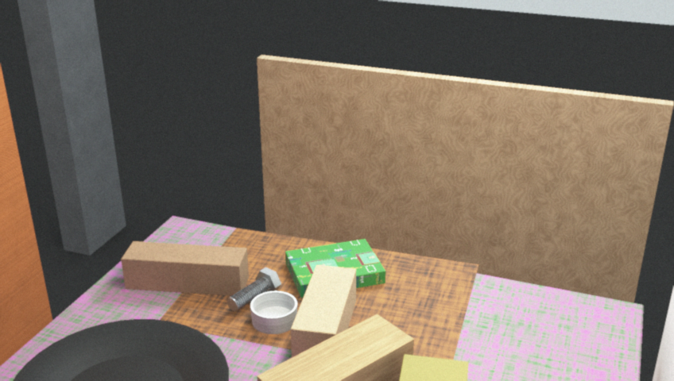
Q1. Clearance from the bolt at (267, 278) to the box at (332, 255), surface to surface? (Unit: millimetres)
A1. about 22 mm

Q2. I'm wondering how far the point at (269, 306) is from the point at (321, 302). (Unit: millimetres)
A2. about 103 mm

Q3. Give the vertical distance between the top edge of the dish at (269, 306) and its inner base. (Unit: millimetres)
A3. about 22 mm

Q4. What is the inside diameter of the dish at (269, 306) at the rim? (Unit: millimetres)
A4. about 53 mm

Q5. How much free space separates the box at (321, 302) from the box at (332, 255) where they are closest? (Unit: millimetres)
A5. about 5 mm

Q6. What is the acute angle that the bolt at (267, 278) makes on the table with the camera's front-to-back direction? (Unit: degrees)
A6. about 38°

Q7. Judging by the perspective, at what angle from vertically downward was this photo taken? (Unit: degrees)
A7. about 63°

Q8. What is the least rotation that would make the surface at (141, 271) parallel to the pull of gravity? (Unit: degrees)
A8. about 0°

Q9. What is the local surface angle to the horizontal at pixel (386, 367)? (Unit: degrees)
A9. about 90°

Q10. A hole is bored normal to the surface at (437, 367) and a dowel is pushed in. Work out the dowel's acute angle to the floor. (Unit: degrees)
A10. about 90°

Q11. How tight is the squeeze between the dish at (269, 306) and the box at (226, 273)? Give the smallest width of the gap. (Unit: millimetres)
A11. about 41 mm

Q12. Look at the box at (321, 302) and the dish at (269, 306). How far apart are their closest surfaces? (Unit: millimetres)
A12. about 13 mm

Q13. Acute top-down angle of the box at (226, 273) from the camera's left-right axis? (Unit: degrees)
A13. about 7°

